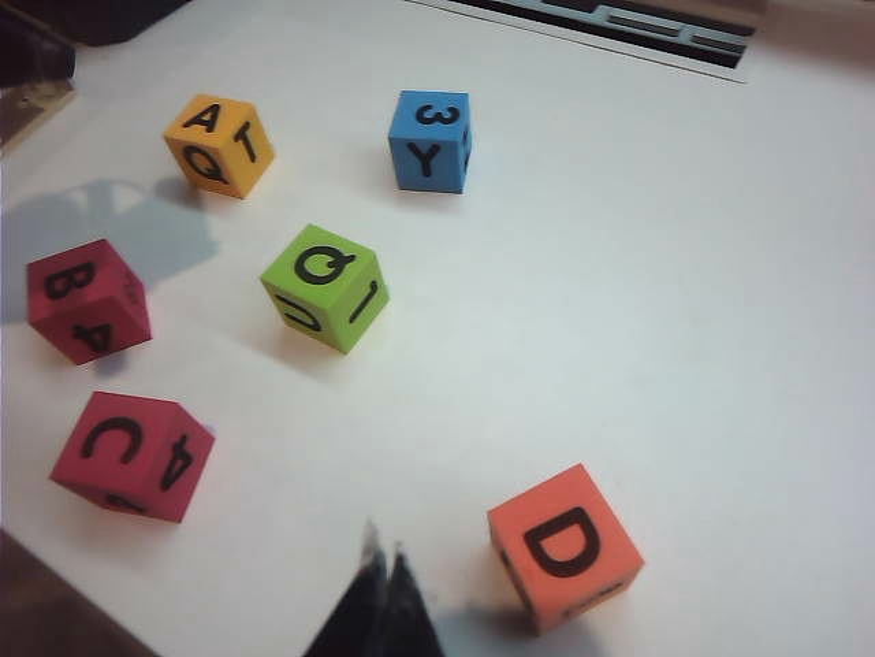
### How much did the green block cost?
I can't tell from the image.

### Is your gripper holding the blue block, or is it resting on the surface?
The blue block is resting on the white surface, not held by the gripper.

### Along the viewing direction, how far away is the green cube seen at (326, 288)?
36.4 centimetres

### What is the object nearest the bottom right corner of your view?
An orange cube marked D

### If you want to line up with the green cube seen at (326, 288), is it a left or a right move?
left

